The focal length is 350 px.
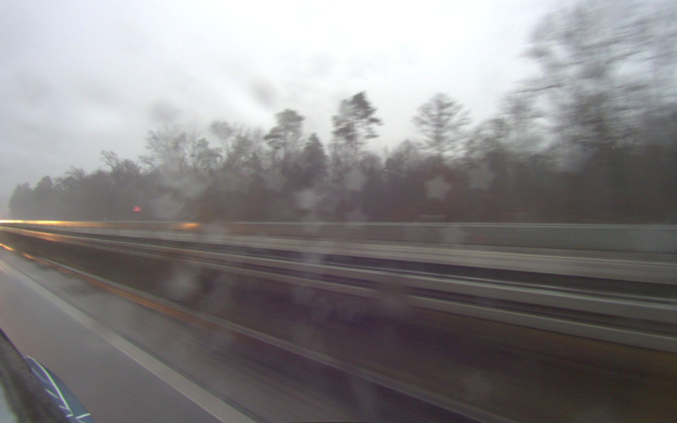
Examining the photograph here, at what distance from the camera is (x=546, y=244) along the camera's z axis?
9.66ft

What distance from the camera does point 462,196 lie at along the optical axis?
2953cm

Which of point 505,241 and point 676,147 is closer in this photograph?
point 505,241

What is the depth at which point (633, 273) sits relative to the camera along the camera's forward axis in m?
2.98

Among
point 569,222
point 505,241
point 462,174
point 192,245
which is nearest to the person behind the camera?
point 569,222

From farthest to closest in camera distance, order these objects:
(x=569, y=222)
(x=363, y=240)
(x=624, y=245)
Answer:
(x=363, y=240) > (x=569, y=222) > (x=624, y=245)

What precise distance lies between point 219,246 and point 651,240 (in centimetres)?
626

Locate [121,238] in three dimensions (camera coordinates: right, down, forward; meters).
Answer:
(-6.04, 0.76, 10.00)

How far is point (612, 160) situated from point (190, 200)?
60.0 meters

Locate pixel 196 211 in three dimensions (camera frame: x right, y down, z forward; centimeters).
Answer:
(-2331, 17, 5982)

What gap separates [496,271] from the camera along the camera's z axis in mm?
3570

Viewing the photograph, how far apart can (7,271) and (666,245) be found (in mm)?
14380

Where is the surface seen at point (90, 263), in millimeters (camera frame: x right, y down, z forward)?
(-6985, 1473, 10121)

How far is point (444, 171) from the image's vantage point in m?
31.5

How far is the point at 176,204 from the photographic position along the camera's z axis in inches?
2808

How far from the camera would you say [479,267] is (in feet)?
12.9

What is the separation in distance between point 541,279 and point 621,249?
25.8 inches

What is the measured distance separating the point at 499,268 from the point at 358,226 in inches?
63.1

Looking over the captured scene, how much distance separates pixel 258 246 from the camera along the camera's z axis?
624cm

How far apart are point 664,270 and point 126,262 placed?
11.4 meters

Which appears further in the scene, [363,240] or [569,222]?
[363,240]

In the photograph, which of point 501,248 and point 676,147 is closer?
point 501,248

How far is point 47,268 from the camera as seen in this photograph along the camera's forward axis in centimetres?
1089
